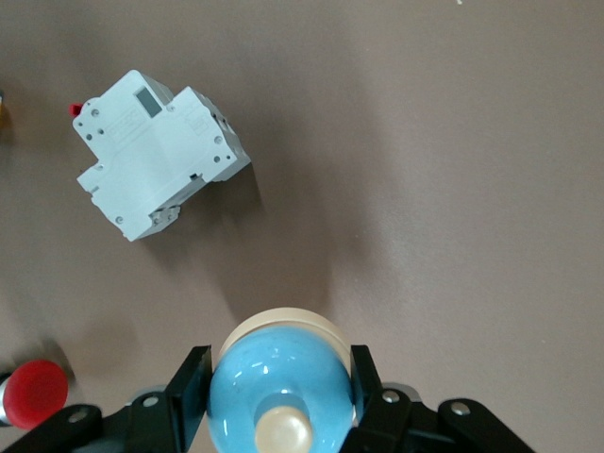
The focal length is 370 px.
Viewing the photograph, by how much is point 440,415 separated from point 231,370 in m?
0.074

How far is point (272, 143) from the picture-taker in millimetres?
212

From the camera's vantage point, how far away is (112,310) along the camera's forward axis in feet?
0.764

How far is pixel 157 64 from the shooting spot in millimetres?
209

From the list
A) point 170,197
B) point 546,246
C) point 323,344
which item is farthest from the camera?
point 546,246

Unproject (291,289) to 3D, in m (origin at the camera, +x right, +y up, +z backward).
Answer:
(-0.008, -0.037, -0.224)

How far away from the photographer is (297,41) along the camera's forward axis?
203mm

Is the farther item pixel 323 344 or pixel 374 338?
pixel 374 338

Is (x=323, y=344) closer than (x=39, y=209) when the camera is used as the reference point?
Yes

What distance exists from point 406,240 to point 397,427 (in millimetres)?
133

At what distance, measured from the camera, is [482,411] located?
0.337 feet

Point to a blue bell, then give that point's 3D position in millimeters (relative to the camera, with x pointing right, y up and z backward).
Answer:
(280, 382), at (-8, -56, -131)

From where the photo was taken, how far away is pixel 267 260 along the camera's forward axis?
22.2 cm

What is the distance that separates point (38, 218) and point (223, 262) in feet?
0.395

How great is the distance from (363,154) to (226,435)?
0.507 ft

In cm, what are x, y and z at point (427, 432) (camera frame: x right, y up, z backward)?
(3.5, -5.8, -10.2)

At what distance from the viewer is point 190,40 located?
20.6cm

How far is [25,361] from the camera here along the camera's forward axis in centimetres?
24.2
